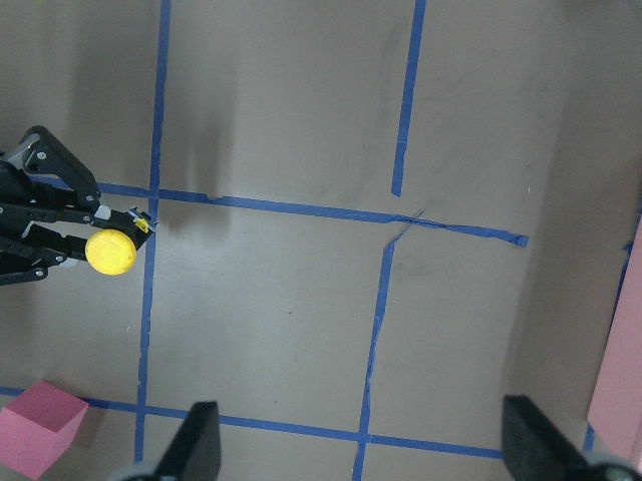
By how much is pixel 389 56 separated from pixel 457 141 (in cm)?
10.5

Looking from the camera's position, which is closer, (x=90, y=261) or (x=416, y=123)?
(x=90, y=261)

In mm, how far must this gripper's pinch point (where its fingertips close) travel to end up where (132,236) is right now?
286

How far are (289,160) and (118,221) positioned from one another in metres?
0.169

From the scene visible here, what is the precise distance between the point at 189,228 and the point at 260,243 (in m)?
0.074

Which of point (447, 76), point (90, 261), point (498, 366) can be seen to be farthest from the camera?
point (498, 366)

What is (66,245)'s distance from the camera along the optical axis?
0.365 meters

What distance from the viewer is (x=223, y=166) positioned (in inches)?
18.34

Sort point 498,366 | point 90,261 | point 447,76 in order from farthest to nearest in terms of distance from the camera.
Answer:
point 498,366
point 447,76
point 90,261

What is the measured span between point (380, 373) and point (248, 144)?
270mm

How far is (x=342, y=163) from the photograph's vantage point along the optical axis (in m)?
0.460

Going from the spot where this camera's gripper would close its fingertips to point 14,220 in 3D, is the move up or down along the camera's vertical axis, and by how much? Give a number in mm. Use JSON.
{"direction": "up", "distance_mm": 72}

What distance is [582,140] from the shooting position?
44.5 cm

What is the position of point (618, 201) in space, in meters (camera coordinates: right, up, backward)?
(0.287, 0.039, -0.450)

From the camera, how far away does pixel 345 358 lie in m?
0.485

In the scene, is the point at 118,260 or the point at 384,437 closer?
the point at 118,260

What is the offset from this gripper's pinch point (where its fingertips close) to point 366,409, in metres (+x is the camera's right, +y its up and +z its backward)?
(0.035, -0.119, -0.330)

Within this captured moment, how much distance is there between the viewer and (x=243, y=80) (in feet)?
1.489

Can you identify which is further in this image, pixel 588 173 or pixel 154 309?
pixel 154 309

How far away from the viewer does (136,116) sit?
46.4cm

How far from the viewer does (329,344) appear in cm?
48.4

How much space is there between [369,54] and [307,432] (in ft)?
1.283

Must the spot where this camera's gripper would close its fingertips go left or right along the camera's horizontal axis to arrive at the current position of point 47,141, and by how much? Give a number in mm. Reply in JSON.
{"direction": "left", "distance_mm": 190}

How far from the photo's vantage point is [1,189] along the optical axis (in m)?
0.298

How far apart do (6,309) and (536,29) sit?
60.7cm

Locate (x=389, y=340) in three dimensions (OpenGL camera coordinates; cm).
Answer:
(6.9, -10.1, -48.0)

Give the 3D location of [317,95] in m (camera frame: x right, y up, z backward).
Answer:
(-0.005, 0.142, -0.452)
